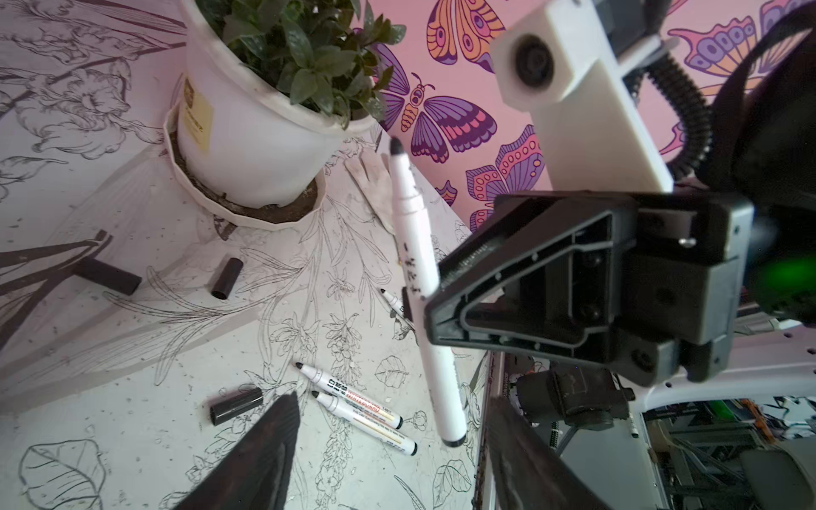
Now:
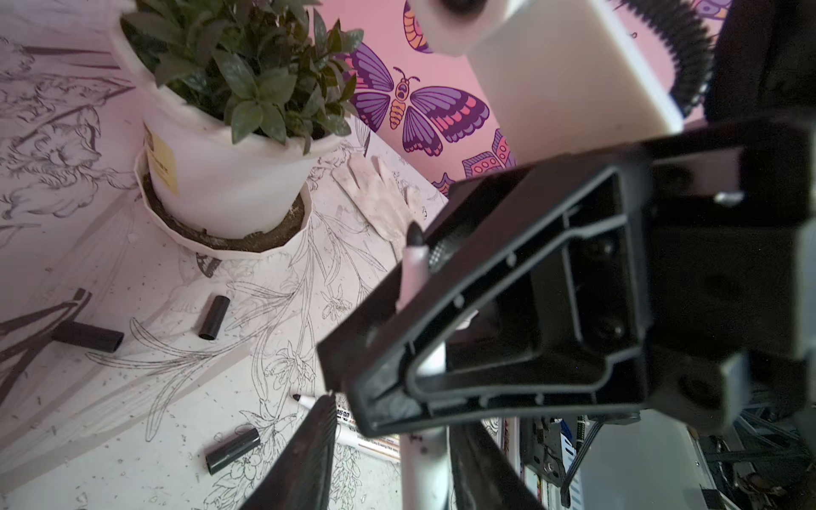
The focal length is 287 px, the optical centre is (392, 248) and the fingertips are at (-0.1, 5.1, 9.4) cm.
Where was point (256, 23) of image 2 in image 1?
[312, 4]
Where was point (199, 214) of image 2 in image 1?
[223, 177]
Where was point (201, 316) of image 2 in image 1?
[215, 275]
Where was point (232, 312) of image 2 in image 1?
[244, 276]
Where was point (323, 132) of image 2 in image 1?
[360, 113]
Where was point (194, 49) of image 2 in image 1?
[258, 14]
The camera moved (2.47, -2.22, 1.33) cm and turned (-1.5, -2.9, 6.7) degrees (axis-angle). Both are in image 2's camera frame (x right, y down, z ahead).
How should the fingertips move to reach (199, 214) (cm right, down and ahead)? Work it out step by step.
Same point in image 1: (223, 177)
Lens distortion: small
With the camera's turn undone = (223, 177) rotated by (1.5, 2.9, -6.7) degrees = (234, 190)
Parallax in x = 234 − 199 = 35 px
Pixels from centre = 234 − 392 = -158 px
Depth = (focal length × move right − pixels from centre × move ahead) / parallax = (287 × 2.47 − (-158) × 1.33) / 35 = (708.89 − (-210.14)) / 35 = 919.03 / 35 = 26.3 cm
Right of the camera ≈ -17.5 cm
Down from the camera ≈ -2.9 cm
From the fingertips = (right, down, depth) − fingertips = (-17.5, -2.9, 26.3) − (-0.1, 5.1, 9.4) = (-17.4, -8.0, 16.9) cm
If I closed now, would that point be between the fingertips? no
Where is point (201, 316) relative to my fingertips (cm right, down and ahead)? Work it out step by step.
Same point in image 1: (215, 275)
Lens distortion: small
With the camera's turn undone = (215, 275) rotated by (1.5, 2.9, -6.7) degrees = (239, 286)
Parallax in x = 239 − 201 = 38 px
Pixels from centre = 239 − 392 = -153 px
Depth = (focal length × move right − pixels from centre × move ahead) / parallax = (287 × 2.47 − (-153) × 1.33) / 38 = (708.89 − (-203.49)) / 38 = 912.38 / 38 = 24.0 cm
Right of the camera ≈ -15.9 cm
Down from the camera ≈ 5.3 cm
From the fingertips = (right, down, depth) − fingertips = (-15.9, 5.3, 24.0) − (-0.1, 5.1, 9.4) = (-15.8, 0.2, 14.6) cm
If I closed now, would that point be between the fingertips? no
